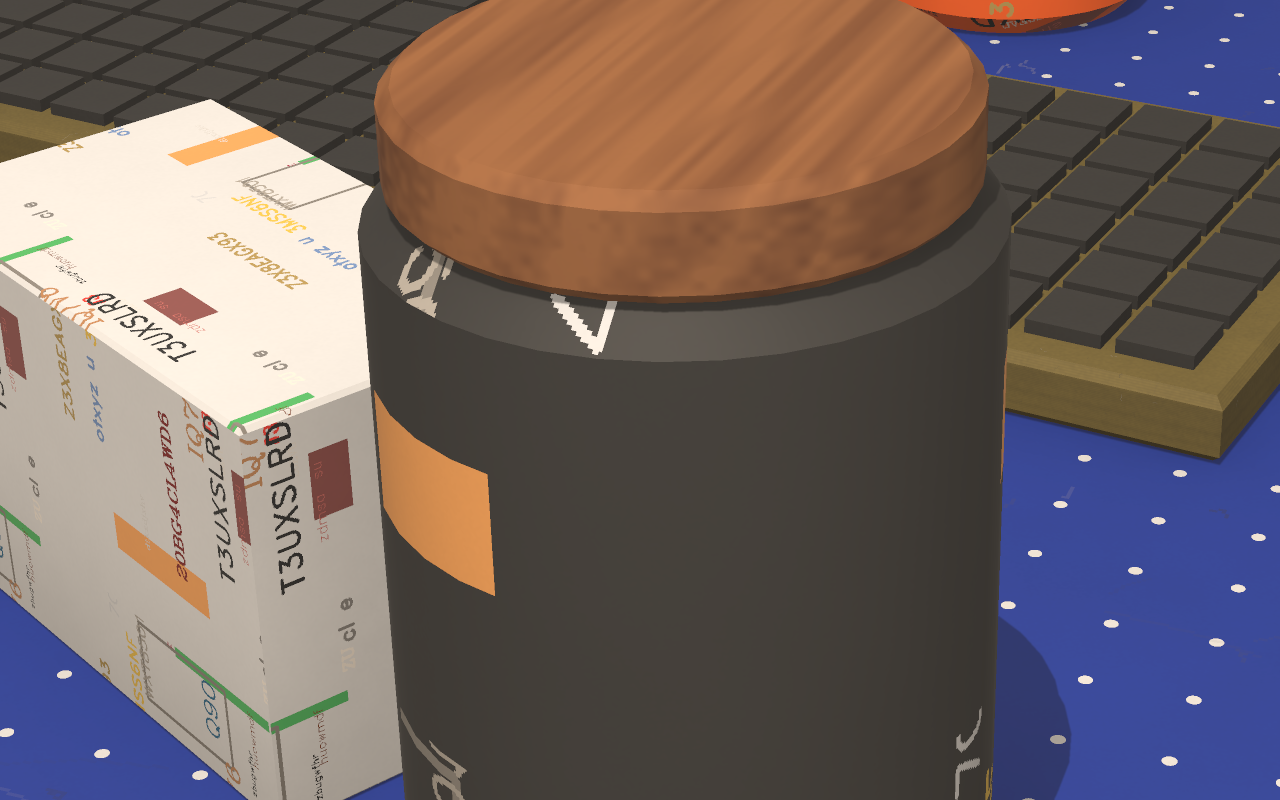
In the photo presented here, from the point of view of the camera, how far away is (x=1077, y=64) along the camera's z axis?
0.73 meters

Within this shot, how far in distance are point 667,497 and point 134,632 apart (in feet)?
0.51

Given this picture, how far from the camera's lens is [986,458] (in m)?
0.38

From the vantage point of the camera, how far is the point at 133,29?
72.6cm

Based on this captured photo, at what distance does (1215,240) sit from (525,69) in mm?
259

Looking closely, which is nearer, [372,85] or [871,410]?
[871,410]

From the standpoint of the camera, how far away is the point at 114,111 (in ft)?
2.24

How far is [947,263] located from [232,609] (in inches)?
5.53

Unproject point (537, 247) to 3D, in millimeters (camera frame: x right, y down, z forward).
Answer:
(-12, -18, 351)

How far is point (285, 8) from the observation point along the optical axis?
29.04 inches

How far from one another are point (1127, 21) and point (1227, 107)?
60mm

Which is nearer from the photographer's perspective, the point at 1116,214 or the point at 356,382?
the point at 356,382

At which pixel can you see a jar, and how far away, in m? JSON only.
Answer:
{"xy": [689, 401], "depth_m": 0.353}

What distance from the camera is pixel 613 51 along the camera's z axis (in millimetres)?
384

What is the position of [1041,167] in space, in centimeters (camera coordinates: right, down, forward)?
(8.7, -5.0, 63.6)

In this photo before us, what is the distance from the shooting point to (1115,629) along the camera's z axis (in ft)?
1.66

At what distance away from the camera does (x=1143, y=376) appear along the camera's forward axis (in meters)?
0.56

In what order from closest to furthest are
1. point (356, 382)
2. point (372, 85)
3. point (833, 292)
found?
point (833, 292) < point (356, 382) < point (372, 85)
